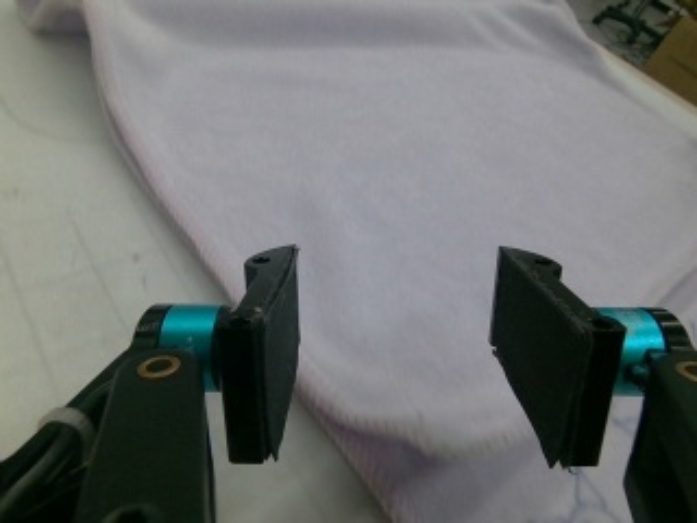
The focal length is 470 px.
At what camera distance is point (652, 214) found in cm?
25.8

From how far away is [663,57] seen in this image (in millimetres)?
2374

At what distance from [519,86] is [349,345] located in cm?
25.5

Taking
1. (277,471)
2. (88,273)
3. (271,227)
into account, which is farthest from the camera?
(271,227)

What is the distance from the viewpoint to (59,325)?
4.90 inches

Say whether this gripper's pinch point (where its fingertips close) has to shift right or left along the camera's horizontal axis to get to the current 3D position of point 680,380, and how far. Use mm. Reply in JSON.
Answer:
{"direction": "right", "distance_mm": 36}

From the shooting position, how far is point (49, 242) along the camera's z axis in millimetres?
140

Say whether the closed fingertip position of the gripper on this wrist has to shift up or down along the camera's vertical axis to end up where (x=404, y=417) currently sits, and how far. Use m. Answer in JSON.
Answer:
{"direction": "down", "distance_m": 0.037}

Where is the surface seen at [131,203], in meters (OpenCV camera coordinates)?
(-0.073, -0.019, 0.159)

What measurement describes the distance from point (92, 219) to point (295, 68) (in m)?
0.145

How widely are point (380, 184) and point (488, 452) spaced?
11.6 centimetres

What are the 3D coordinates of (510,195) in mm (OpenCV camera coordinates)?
(79, -32, 230)

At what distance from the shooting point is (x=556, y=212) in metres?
0.232

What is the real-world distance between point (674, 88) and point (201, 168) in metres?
2.878

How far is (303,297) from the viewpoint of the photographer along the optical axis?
15.4 cm

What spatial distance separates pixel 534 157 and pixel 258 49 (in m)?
0.163

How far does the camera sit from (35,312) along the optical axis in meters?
0.125

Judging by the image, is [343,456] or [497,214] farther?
[497,214]

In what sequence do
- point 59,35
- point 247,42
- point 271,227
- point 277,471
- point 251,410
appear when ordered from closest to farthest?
point 251,410, point 277,471, point 271,227, point 59,35, point 247,42

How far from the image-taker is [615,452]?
0.142 meters

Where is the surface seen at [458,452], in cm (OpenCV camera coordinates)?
(3.1, 5.4, 13.4)

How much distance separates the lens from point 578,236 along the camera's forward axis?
223 millimetres

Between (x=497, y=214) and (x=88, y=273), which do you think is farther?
(x=497, y=214)

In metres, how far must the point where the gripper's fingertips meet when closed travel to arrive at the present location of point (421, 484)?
0.054

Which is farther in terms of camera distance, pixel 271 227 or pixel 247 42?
pixel 247 42

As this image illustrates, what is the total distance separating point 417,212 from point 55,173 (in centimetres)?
13.4

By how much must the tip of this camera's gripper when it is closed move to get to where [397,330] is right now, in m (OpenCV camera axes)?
(0.006, 0.015, 0.043)
